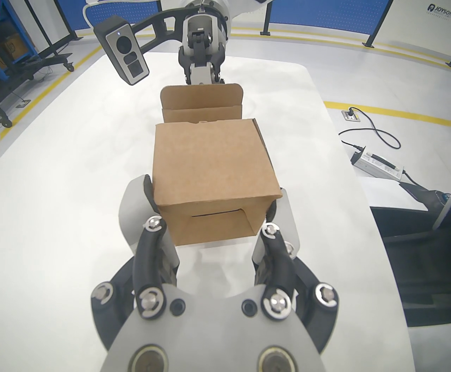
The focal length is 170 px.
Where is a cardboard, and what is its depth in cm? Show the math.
Location: (216, 185)
Endpoints: (153, 186), (273, 172)
Size in pixels = √((273 - 153)² + (186 - 172)²) = 121 px
True size ≈ 7.6 cm
Distance from the camera = focal length × true size / size in pixels = 170 × 7.6 / 121 = 10.7 cm
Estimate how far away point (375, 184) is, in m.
0.55
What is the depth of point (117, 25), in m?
0.17
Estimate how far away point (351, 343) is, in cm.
14.4
